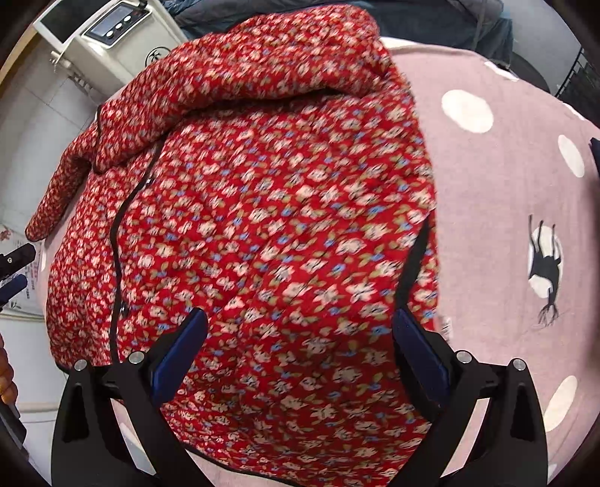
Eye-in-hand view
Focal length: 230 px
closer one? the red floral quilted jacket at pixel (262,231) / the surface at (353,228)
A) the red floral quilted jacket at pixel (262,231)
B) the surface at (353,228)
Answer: B) the surface at (353,228)
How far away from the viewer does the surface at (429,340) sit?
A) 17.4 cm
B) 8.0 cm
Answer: B) 8.0 cm
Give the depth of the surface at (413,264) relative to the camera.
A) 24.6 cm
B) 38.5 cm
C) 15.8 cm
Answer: C) 15.8 cm
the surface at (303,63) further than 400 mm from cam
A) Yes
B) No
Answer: B) No
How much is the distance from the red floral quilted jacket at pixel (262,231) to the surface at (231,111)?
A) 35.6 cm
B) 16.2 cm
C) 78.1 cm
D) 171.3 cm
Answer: B) 16.2 cm
